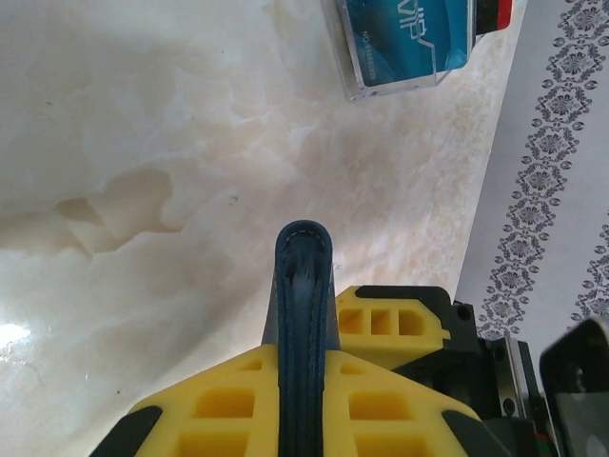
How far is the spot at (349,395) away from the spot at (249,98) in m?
Roughly 0.130 m
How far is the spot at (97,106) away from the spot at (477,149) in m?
Roughly 0.502 m
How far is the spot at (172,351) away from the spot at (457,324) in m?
Roughly 0.120 m
